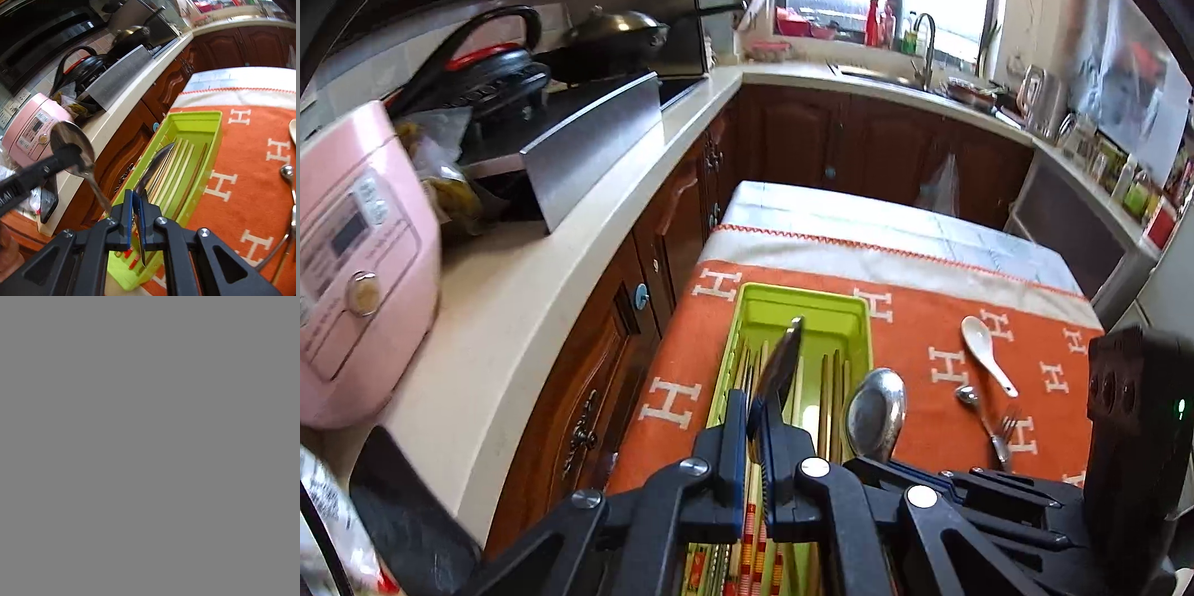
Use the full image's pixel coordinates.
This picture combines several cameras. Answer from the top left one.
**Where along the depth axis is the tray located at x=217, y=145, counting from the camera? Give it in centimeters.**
20.6 cm

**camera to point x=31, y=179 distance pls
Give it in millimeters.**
69 mm

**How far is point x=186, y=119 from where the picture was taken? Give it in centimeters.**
26.8 cm

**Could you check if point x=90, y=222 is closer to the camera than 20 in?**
yes

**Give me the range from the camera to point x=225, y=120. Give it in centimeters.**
24.8 cm

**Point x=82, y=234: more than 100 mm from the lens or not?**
no

